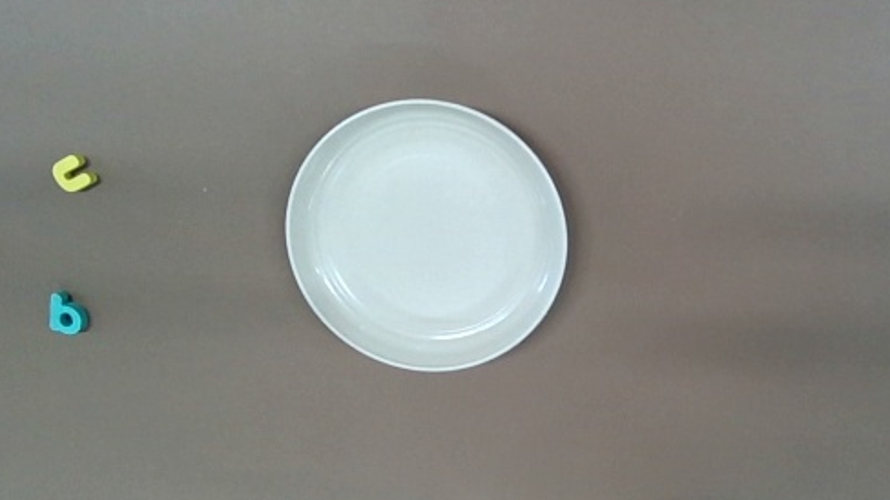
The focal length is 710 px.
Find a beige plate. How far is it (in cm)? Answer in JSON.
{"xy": [427, 236], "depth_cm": 52.0}
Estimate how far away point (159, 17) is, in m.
0.485
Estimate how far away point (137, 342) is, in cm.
55.9
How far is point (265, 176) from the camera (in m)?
0.515
